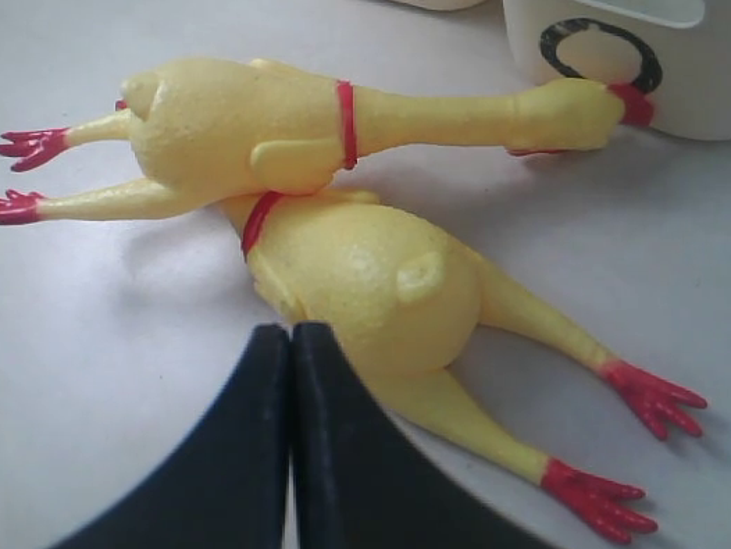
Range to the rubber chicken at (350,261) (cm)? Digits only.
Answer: 31.6
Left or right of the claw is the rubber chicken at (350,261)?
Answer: right
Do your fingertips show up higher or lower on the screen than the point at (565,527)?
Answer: higher
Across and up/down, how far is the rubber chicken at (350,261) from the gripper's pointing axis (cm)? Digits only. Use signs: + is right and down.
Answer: 3.0, 6.8
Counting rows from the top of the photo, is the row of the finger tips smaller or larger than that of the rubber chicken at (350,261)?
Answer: larger
